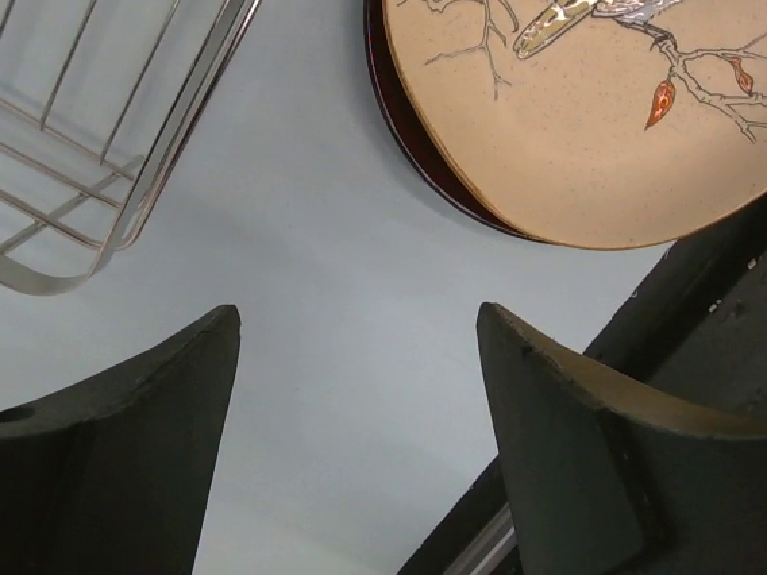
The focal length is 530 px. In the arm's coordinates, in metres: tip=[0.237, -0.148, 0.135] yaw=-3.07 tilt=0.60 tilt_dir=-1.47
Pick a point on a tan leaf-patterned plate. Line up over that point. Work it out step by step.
Tan leaf-patterned plate: at (594, 74)
Going straight down, the gripper lands at: (365, 223)
Offset right in the picture ≈ 0.101 m
Offset up in the picture ≈ 0.070 m
Picture right, in the arm's axes = (cos(yaw), sin(yaw)) = (cos(-3.07), sin(-3.07)) = (-0.997, -0.072)
Picture up, in the arm's axes = (-sin(yaw), cos(yaw)) = (0.072, -0.997)
Move = offset right · picture right + offset up · picture up = 0.101 · (-0.997, -0.072) + 0.070 · (0.072, -0.997) = (-0.096, -0.077) m
Goal = tip + move = (0.237, -0.148) + (-0.096, -0.077) = (0.141, -0.225) m
Length of the move = √((-0.096)² + (-0.077)²) = 0.123 m
Already lined up (within 0.02 m)? 0.123 ≥ 0.02, so no
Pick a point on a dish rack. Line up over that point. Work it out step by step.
Dish rack: at (78, 56)
Going straight down, the gripper lands at: (365, 223)
Offset right in the picture ≈ -0.133 m
Offset up in the picture ≈ 0.082 m
Picture right, in the arm's axes = (cos(yaw), sin(yaw)) = (cos(-3.07), sin(-3.07)) = (-0.997, -0.072)
Picture up, in the arm's axes = (-sin(yaw), cos(yaw)) = (0.072, -0.997)
Move = offset right · picture right + offset up · picture up = -0.133 · (-0.997, -0.072) + 0.082 · (0.072, -0.997) = (0.139, -0.072) m
Goal = tip + move = (0.237, -0.148) + (0.139, -0.072) = (0.376, -0.220) m
Length of the move = √(0.139² + (-0.072)²) = 0.157 m
Already lined up (within 0.02 m)? 0.157 ≥ 0.02, so no
